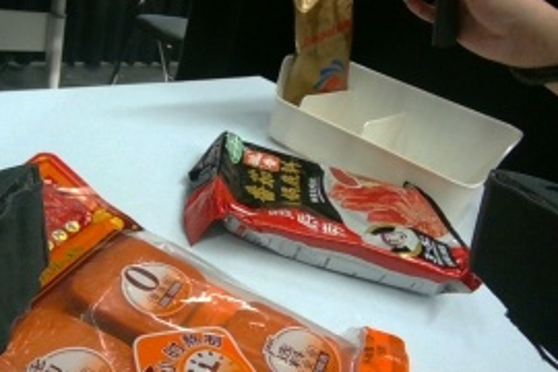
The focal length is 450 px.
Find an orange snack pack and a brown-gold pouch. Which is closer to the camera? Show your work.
Orange snack pack: pixel (187, 335), depth ≈ 20.3 cm
Brown-gold pouch: pixel (321, 15), depth ≈ 45.2 cm
Comparison: 20.3 < 45.2
Closer: orange snack pack
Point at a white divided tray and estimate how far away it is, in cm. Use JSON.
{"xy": [408, 135], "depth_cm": 52.8}
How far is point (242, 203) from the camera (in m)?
0.34
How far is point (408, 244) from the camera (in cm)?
30.2
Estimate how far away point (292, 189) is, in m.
0.38
